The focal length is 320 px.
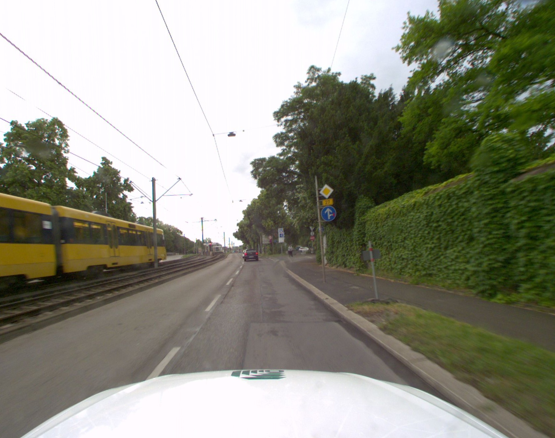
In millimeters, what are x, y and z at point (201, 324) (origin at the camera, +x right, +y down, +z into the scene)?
(-1646, 2228, 6657)

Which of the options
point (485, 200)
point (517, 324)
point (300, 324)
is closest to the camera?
point (517, 324)

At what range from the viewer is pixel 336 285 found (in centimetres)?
1197

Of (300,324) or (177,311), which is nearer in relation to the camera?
(300,324)

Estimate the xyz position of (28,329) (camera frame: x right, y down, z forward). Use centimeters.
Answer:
(-478, 208, 570)

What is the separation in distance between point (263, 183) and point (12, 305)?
24686 mm

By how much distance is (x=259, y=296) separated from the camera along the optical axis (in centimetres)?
1025

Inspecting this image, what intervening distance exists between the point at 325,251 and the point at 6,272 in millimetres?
17120

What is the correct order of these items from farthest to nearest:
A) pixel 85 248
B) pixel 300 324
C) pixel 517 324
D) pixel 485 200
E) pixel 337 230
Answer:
pixel 337 230 > pixel 85 248 > pixel 485 200 > pixel 300 324 > pixel 517 324

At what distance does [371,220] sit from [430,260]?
466 cm

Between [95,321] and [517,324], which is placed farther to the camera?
[95,321]

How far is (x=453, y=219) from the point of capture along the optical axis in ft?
29.7

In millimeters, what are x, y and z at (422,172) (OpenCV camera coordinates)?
(7332, -2273, 17469)

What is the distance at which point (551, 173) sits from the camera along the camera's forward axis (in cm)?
628

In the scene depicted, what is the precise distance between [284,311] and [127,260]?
1640 centimetres

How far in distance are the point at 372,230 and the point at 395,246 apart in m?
2.18

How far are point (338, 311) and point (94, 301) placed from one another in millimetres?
7413

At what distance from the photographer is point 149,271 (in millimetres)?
22729

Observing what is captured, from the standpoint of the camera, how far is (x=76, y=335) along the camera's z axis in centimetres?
569

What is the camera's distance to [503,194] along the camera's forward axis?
7.39 metres

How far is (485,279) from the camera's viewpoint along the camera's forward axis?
7.38m

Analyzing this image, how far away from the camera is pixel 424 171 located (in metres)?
17.9

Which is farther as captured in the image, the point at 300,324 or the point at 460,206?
the point at 460,206
